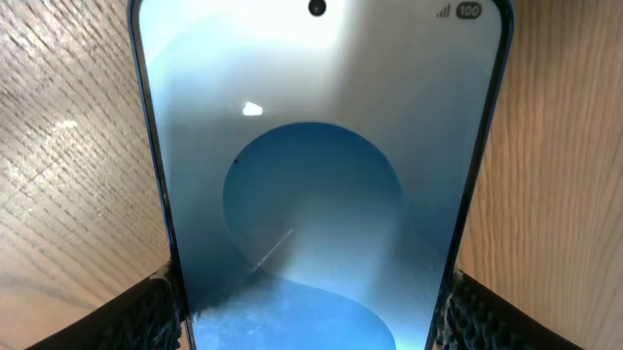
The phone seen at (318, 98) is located 0.057 metres from the end effector's fingertips.
